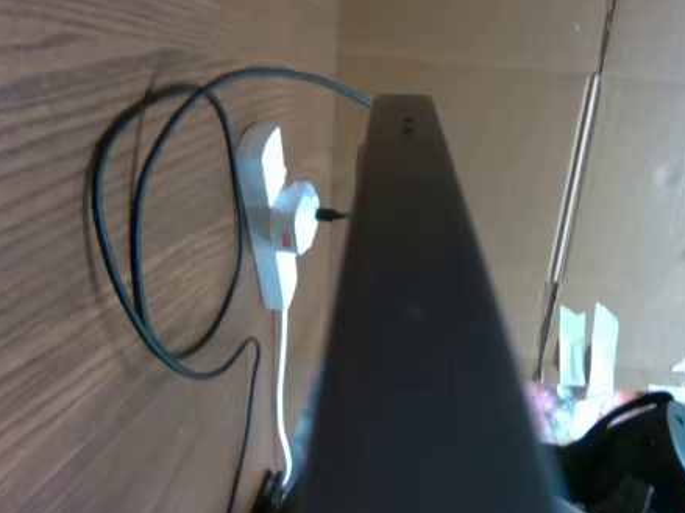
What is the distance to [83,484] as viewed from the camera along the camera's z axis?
270mm

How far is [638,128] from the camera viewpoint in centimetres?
83.6

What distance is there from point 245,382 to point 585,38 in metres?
0.758

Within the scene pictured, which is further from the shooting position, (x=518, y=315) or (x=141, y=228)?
(x=518, y=315)

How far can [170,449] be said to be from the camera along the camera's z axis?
36.5 centimetres

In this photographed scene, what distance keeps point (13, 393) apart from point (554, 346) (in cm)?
96.3

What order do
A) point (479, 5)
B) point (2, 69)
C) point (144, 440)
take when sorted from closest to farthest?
point (2, 69) < point (144, 440) < point (479, 5)

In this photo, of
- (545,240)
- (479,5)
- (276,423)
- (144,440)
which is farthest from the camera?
(545,240)

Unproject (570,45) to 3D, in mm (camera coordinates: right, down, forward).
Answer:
(383, -355, 811)

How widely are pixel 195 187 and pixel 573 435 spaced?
101.0 centimetres

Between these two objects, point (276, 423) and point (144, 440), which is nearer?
point (144, 440)

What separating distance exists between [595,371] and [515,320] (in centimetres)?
20.7

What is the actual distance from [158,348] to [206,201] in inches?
4.63

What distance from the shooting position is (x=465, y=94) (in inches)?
33.91

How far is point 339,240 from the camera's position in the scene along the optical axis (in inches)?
38.29

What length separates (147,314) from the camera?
0.308 m

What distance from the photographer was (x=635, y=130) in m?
0.837

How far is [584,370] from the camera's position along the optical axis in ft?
3.269

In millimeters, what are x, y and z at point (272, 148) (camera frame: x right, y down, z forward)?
(-60, -94, 453)

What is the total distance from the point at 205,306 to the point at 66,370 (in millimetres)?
157

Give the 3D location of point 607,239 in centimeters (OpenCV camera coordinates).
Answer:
(50.0, -3.2, 90.6)

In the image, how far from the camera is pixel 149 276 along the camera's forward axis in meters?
0.312

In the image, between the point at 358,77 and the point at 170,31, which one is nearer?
the point at 170,31
